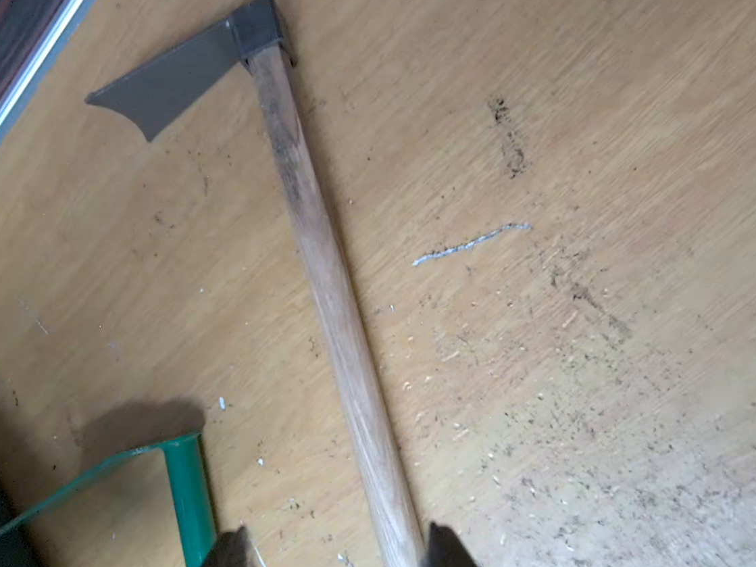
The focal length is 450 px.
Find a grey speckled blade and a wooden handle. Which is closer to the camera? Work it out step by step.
Grey speckled blade: pixel (160, 89), depth ≈ 30.1 cm
Wooden handle: pixel (394, 517), depth ≈ 24.4 cm
Compare the depths: 24.4 < 30.1
Closer to the camera: wooden handle
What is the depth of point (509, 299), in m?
0.242
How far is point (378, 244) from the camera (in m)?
0.271
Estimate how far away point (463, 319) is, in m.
0.251
